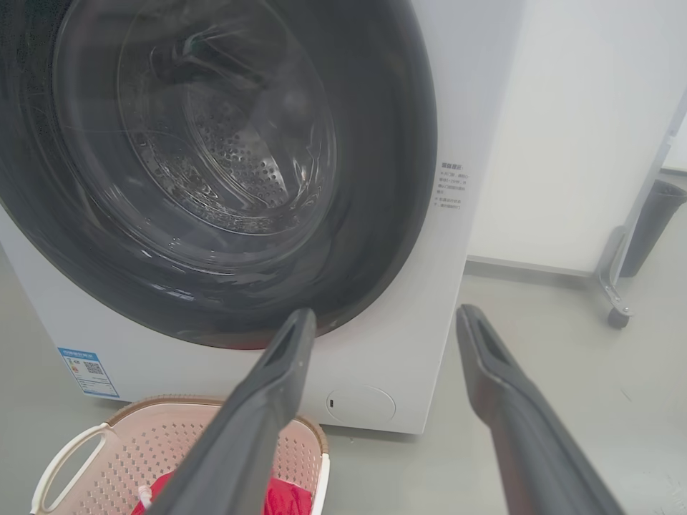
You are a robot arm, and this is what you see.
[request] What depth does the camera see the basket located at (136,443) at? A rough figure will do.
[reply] 478 millimetres
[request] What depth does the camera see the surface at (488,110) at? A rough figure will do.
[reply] 294 millimetres
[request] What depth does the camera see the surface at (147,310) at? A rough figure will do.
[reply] 459 millimetres
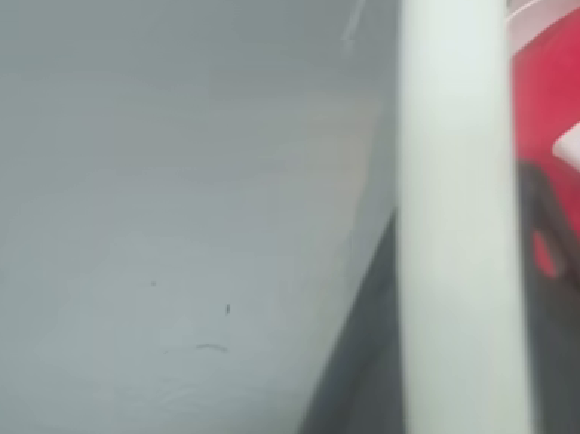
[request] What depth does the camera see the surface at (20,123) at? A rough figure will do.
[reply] 254 millimetres
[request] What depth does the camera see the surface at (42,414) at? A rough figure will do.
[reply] 246 millimetres
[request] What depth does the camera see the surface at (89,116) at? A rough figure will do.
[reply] 252 millimetres
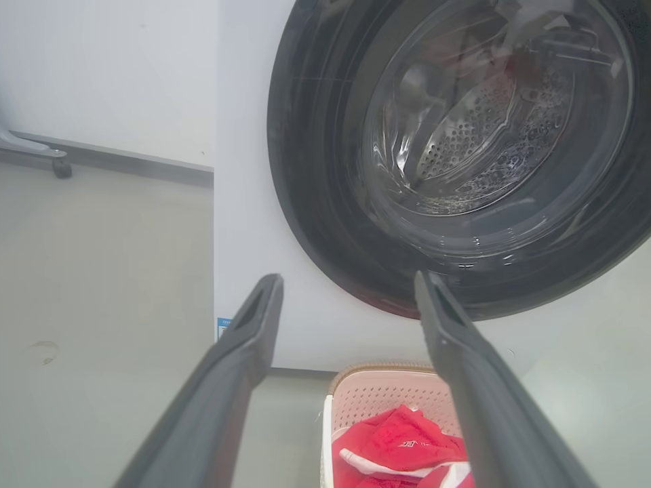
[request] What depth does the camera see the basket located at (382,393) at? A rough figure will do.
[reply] 524 millimetres
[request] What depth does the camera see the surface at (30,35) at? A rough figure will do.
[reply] 939 millimetres
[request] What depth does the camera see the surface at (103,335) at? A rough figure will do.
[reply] 637 millimetres
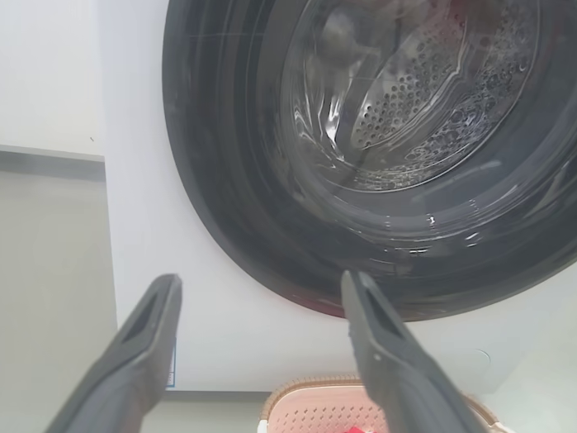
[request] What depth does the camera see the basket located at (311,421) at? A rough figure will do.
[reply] 514 millimetres
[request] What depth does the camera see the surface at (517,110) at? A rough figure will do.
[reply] 408 millimetres
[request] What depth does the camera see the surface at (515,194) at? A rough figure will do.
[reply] 406 millimetres
